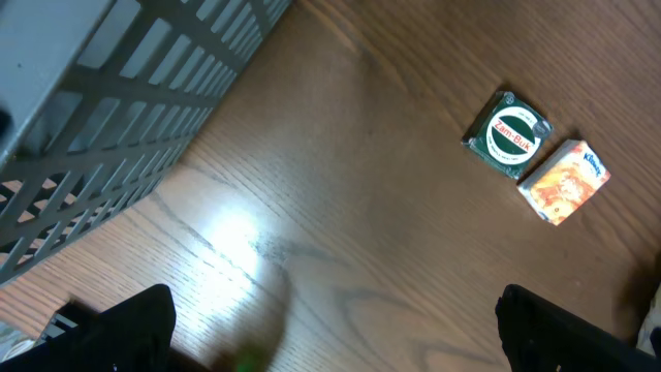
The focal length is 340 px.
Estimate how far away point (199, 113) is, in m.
0.27
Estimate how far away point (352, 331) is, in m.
0.38
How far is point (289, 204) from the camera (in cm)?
35.1
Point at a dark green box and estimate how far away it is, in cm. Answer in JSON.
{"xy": [506, 135], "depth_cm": 32.7}
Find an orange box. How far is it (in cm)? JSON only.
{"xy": [565, 181], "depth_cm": 33.0}
